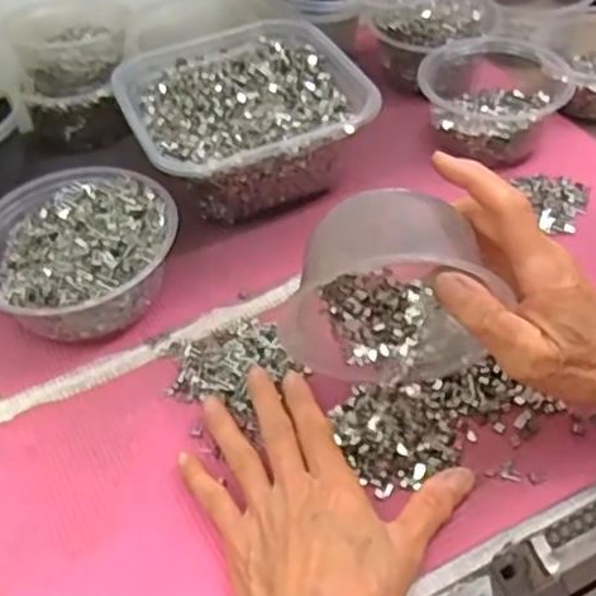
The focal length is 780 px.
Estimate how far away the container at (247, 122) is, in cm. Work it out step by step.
Endpoints: (146, 158), (370, 79)
Actual size ~ 18.6 cm
Apparent size = sqrt((370 - 146)**2 + (158 - 79)**2) = 238 px
Depth = focal length * actual size / apparent size = 780 * 18.6 / 238 = 61.0 cm
